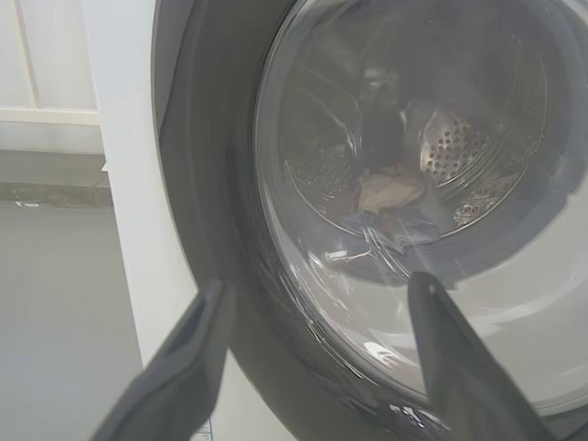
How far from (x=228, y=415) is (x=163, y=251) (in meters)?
0.237

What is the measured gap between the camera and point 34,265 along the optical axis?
40.71 inches

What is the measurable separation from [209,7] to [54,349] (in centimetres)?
70.7

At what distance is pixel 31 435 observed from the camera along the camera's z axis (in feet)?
2.138

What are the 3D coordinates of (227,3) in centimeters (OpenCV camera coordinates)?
(-4.8, -15.7, 32.1)

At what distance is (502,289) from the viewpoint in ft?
1.559

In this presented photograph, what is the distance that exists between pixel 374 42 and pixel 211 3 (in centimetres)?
14.3

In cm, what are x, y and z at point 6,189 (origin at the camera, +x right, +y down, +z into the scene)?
(-78.7, -8.5, 127.9)

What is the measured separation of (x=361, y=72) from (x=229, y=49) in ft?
0.409

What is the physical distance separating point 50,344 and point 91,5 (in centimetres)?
65.6

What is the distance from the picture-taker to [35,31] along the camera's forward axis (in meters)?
1.135

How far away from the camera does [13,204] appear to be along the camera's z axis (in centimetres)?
130.7

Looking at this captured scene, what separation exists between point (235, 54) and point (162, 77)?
60 millimetres

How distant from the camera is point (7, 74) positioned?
47.21 inches

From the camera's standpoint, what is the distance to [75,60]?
1160mm

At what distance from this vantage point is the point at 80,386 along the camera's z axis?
73.2 centimetres

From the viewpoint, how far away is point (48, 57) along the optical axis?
3.825ft

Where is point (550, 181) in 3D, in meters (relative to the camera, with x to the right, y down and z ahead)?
(0.255, -0.038, 0.423)
